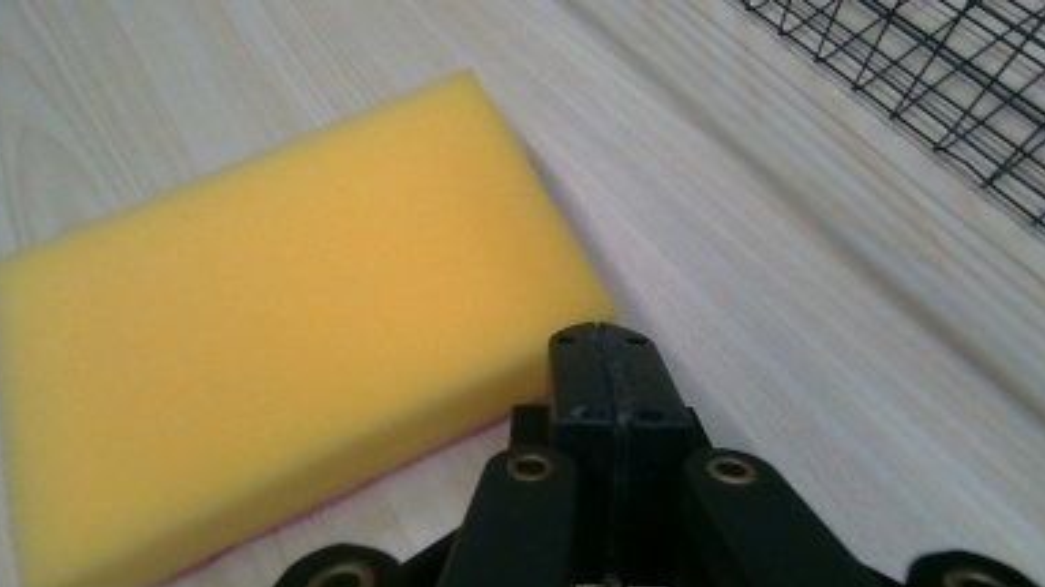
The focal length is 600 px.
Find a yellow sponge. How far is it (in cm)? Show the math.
Pixel: (266, 334)
Edge pixels: (7, 450), (564, 225)
Size in pixels = sqrt((564 - 7)^2 + (450 - 225)^2) = 601 px
Actual size ≈ 10.9 cm
Distance = focal length * actual size / size in pixels = 600 * 10.9 / 601 = 10.9 cm
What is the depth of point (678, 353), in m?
0.132
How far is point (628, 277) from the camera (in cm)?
14.0
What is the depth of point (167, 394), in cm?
10.7
